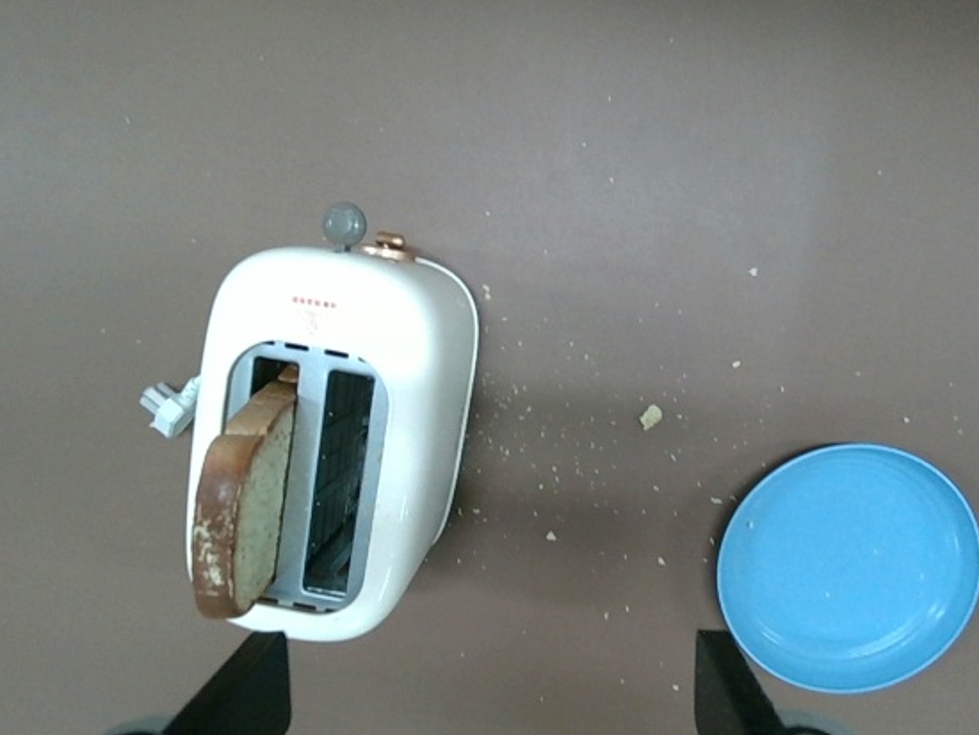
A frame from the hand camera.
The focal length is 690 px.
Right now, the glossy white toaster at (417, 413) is 22.0 centimeters from the gripper tips.
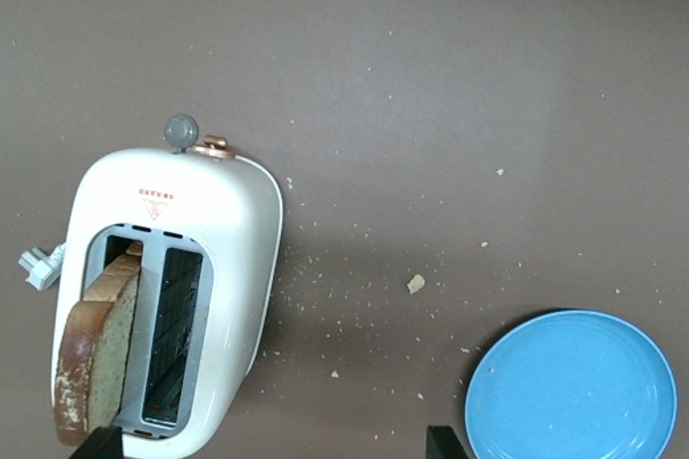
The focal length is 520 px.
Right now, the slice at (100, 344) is 16.8 centimeters from the gripper tips.
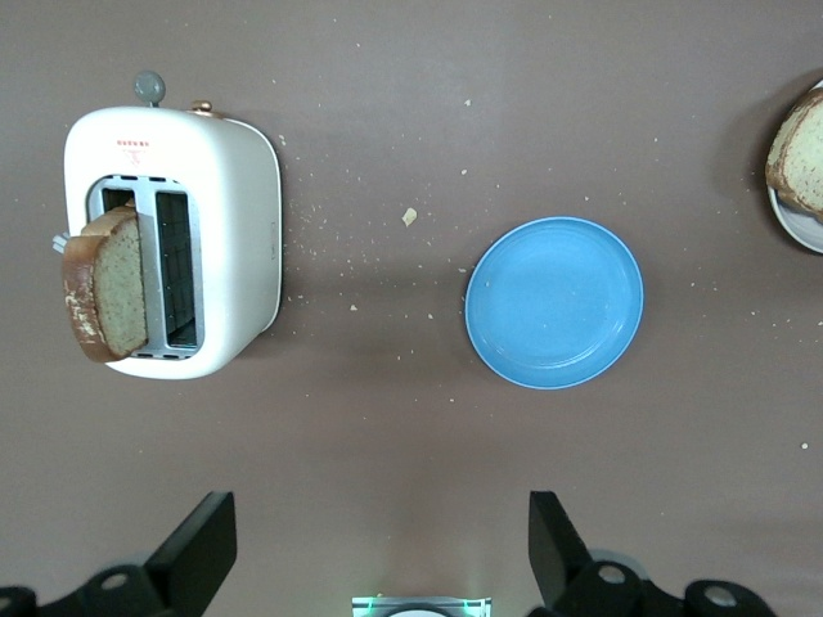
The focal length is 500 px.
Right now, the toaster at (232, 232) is 30.5 centimeters from the gripper tips.
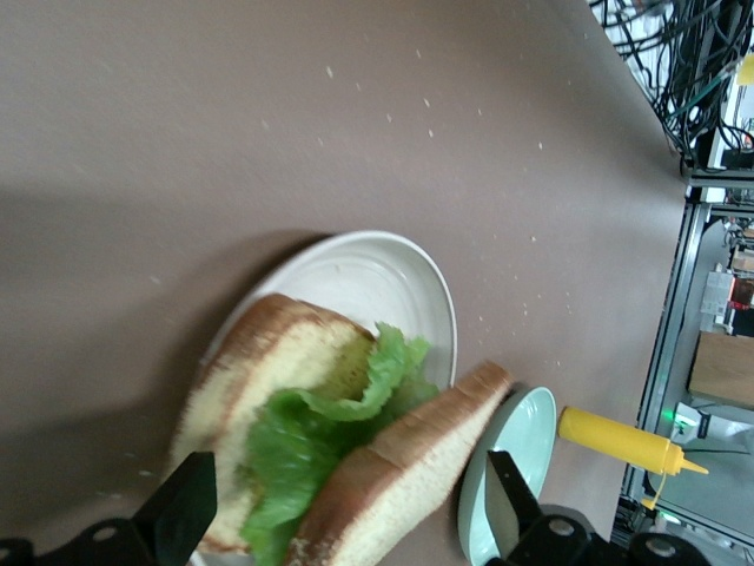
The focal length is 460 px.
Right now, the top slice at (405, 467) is 2.8 centimeters from the gripper tips.
